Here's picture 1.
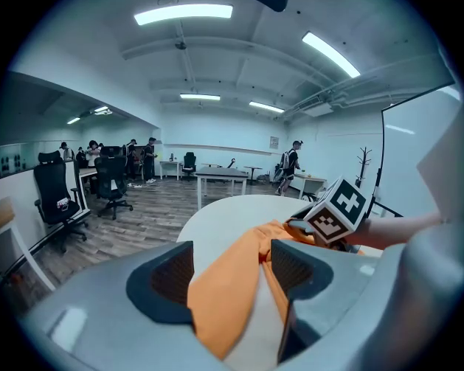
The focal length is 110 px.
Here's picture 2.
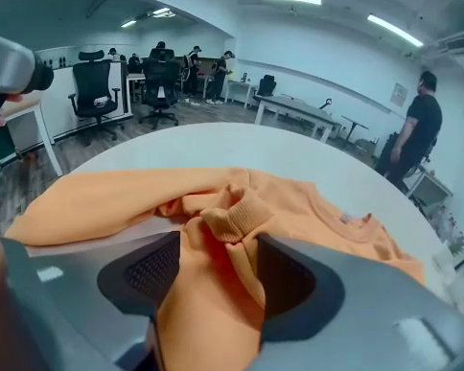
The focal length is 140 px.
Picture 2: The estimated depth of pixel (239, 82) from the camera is 12 ft.
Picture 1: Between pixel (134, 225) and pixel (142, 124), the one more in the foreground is pixel (134, 225).
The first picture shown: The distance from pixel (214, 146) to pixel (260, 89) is 9 ft.
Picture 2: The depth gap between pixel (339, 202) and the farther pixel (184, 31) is 10 ft.
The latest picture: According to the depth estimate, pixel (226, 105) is 13 ft from the camera.
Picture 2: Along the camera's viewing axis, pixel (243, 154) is 1 ft out.
